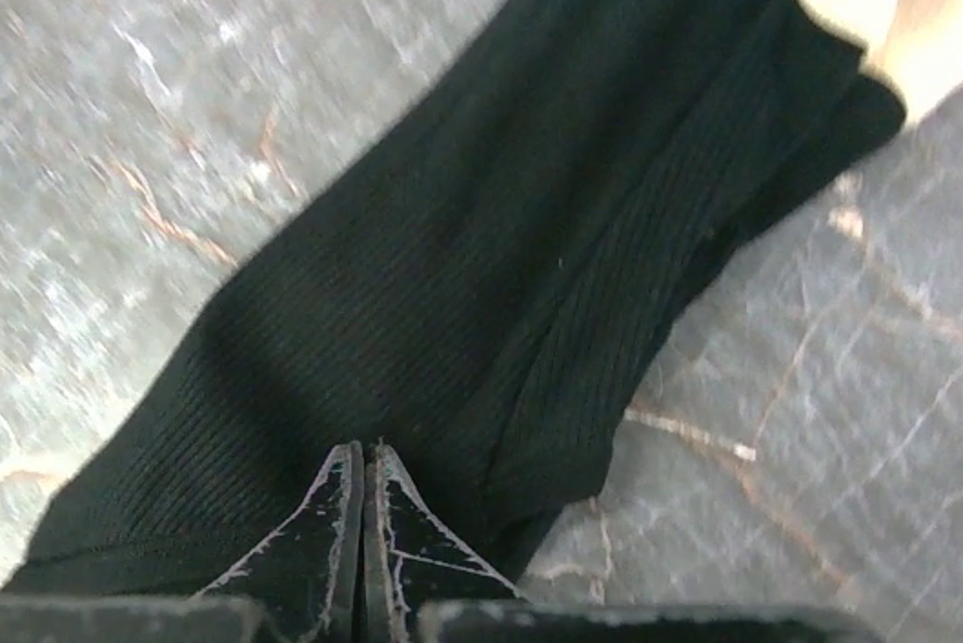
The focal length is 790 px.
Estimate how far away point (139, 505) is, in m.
0.15
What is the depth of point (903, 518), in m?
0.14
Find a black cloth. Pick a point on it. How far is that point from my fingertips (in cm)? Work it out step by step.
Where the fingertips would meet: at (364, 461), depth ≈ 15.0 cm
Black cloth: at (448, 314), depth ≈ 15.5 cm
Ahead = object depth - fingertip depth = 15.5 - 15.0 = 0.5 cm
Right of the fingertips ≈ 1.6 cm
Down from the fingertips ≈ -2.8 cm
Total distance = sqrt(ahead^2 + right^2 + down^2) = sqrt(0.5^2 + 1.6^2 + (-2.8)^2) = 3.3 cm
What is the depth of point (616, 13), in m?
0.16
